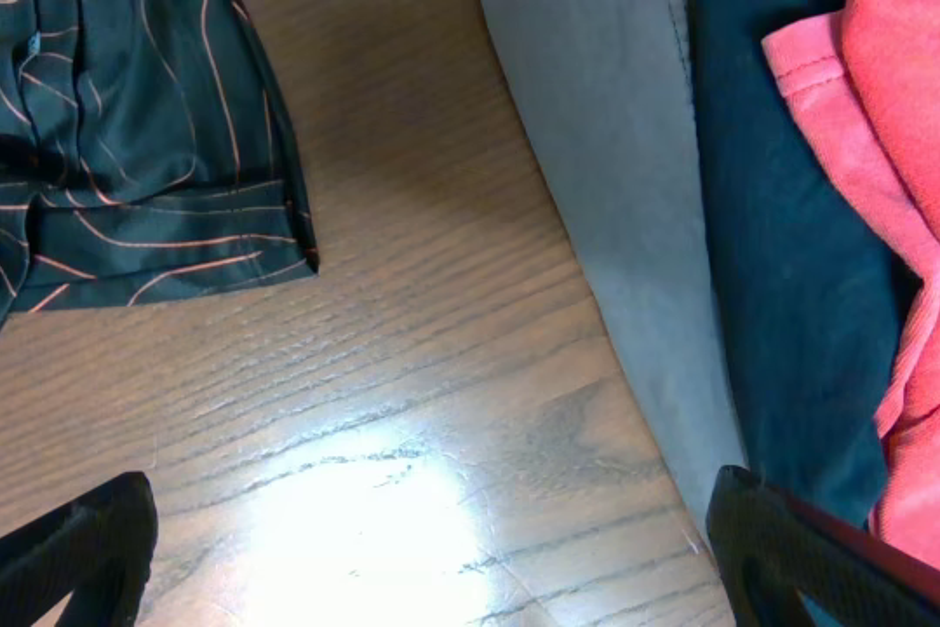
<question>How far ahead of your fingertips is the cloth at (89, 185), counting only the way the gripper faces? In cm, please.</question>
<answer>12.8 cm more.</answer>
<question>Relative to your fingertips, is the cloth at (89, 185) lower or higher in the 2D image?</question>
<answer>In the 2D image, the cloth at (89, 185) appears higher than the fingertips.</answer>
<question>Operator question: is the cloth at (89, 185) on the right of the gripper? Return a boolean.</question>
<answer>false</answer>
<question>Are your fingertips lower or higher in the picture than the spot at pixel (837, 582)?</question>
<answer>The fingertips are higher in the picture.</answer>
